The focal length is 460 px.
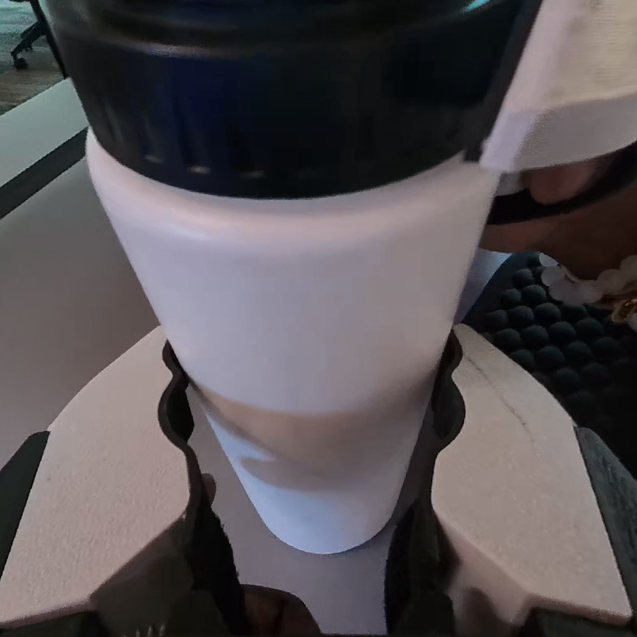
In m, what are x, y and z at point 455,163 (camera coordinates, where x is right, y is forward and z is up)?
(0.018, 0.062, 0.020)

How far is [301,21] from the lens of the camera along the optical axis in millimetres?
46

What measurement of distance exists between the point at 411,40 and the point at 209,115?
0.072 feet

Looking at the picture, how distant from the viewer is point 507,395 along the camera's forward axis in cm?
9.5

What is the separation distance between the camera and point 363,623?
17.7cm

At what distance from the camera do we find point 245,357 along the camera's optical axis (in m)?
0.079

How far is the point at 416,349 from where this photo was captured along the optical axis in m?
0.086

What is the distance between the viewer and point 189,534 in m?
0.066

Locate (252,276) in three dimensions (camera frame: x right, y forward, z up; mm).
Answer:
(-9, 64, 5)

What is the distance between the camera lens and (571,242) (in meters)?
0.193

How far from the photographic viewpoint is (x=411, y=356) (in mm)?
86

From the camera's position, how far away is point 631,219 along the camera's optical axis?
18.6 centimetres

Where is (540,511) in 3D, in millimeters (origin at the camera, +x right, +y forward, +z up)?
(35, 69, -31)

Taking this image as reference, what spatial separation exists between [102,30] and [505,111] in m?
0.042
